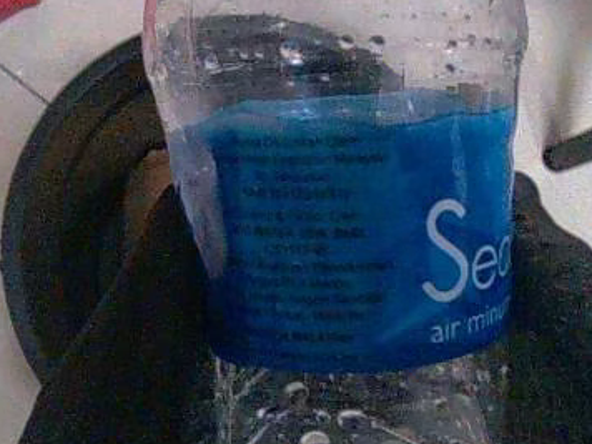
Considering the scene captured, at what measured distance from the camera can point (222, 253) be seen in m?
0.071

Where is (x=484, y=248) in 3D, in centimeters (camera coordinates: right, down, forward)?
(2.0, 0.3, 7.1)

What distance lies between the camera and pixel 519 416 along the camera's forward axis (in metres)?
0.076

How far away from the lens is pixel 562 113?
2.248 feet

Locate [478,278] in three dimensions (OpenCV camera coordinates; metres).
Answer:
(0.019, 0.006, 0.071)

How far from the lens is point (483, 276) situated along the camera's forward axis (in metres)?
0.072

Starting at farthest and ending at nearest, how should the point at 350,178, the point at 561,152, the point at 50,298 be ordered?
1. the point at 561,152
2. the point at 50,298
3. the point at 350,178

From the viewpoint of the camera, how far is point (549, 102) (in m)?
0.680

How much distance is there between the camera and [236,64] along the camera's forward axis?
0.069m

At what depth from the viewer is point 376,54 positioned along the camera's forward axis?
0.223 feet

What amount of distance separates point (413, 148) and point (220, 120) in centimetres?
1.9

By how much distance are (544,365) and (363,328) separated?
20 millimetres

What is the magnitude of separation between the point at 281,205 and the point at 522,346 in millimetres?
32

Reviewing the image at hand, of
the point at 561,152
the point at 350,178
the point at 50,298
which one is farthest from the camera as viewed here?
the point at 561,152

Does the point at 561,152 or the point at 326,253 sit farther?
the point at 561,152

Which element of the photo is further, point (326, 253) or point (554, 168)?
point (554, 168)

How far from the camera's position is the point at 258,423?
78mm

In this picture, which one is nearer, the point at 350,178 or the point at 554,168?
the point at 350,178

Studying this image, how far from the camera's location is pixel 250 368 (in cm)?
7.5

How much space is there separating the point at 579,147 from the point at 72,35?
0.479 m

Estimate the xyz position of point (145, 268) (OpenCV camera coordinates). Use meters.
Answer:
(-0.017, 0.005, 0.074)

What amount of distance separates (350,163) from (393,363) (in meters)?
0.021

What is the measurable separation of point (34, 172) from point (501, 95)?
0.312m
